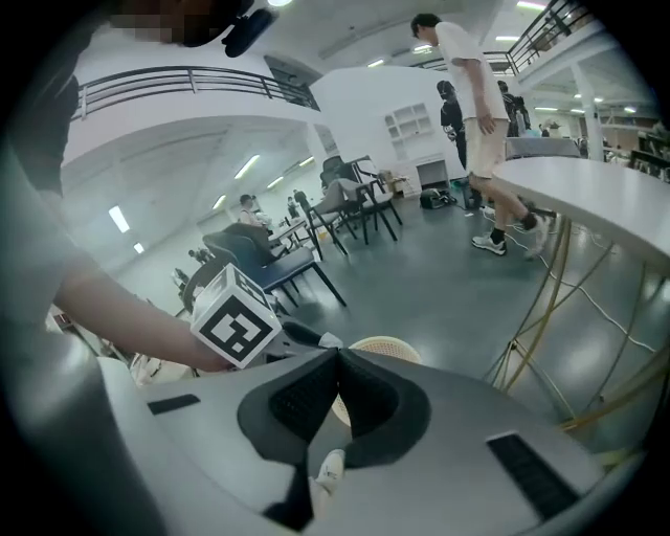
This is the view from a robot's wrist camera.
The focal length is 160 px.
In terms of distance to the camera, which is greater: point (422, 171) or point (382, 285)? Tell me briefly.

Point (422, 171) is deeper.

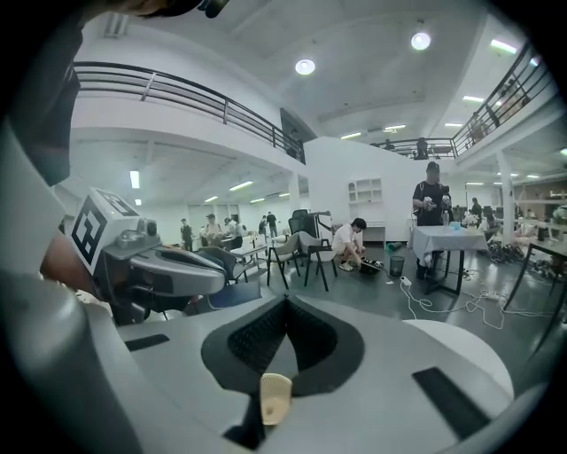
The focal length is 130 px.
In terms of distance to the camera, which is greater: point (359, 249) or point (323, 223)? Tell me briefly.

Point (323, 223) is deeper.

